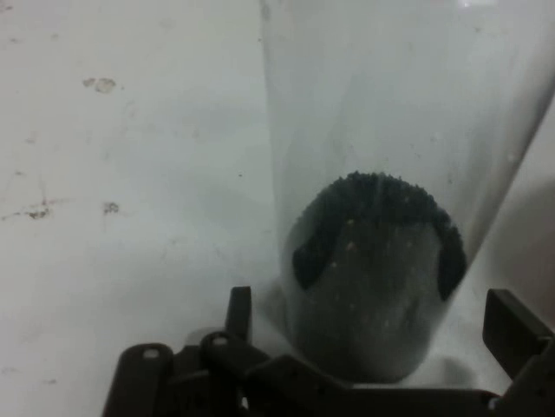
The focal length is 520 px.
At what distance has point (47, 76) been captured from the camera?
0.322 meters

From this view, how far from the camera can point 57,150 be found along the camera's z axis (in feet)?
0.933

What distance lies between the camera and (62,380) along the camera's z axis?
8.22 inches

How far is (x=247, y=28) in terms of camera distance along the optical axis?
0.346 m

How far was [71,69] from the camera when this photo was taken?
32.5cm

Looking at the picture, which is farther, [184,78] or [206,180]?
[184,78]

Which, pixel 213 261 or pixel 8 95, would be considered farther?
pixel 8 95

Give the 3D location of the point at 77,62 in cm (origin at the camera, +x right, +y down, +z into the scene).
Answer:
(-12.4, -9.0, 32.9)

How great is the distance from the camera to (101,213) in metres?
0.258

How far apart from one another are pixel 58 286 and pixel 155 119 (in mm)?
109

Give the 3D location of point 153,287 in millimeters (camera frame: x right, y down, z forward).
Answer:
(-55, 35, 233)

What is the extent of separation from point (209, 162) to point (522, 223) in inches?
6.15

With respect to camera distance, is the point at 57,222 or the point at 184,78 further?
the point at 184,78

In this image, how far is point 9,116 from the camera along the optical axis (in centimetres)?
30.2

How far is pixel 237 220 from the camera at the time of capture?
25.3cm

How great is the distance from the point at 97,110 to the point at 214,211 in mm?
103

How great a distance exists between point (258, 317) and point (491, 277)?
10.3 cm

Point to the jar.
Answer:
(382, 216)
